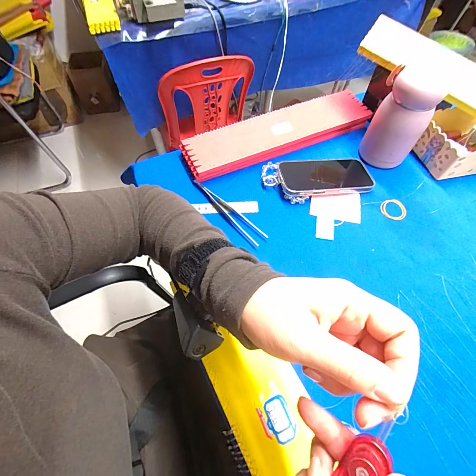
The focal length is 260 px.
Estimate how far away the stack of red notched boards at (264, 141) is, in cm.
47.7
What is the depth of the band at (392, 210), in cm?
41.0
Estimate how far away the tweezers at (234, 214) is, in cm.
40.8
